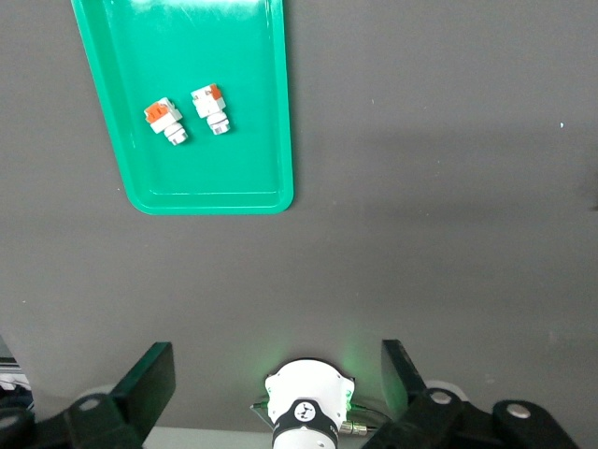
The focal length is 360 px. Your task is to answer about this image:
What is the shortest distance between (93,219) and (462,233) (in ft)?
2.051

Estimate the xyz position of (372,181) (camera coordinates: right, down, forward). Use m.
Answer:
(0.108, -0.071, 0.557)

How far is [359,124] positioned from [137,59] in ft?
1.059

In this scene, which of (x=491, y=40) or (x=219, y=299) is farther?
(x=219, y=299)

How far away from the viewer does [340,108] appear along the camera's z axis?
51.0cm

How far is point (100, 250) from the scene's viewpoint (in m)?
0.660

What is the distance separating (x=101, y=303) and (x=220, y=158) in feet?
1.353

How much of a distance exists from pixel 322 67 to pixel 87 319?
0.675m

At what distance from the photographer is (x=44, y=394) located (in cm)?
87.6

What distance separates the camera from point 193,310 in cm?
71.0

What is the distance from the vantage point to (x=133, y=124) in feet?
1.772

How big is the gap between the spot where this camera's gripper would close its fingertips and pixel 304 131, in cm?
41.8

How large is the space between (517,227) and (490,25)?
11.84 inches

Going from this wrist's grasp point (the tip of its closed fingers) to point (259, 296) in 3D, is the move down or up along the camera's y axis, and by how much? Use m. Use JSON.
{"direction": "down", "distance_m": 0.064}

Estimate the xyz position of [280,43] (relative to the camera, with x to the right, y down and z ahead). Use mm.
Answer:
(-26, -231, 451)

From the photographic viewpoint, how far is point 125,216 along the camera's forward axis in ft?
2.038

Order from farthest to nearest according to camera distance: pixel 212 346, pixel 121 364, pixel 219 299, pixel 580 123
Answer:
1. pixel 121 364
2. pixel 212 346
3. pixel 219 299
4. pixel 580 123

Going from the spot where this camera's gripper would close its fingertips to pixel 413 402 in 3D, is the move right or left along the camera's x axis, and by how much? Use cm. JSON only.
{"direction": "right", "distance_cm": 4.4}

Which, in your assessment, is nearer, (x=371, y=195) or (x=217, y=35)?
(x=217, y=35)

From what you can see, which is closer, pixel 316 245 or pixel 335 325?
pixel 316 245

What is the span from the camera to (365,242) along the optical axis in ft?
1.994

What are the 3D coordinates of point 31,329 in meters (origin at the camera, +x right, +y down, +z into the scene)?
(-0.584, 0.218, 0.774)

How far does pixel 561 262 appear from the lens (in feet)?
1.951

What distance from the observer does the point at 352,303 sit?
0.669 m

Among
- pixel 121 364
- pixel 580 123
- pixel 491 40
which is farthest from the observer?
pixel 121 364

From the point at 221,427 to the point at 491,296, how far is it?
0.692 m

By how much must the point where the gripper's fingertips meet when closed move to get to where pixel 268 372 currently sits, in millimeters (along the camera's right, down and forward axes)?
(-61, 248, 613)
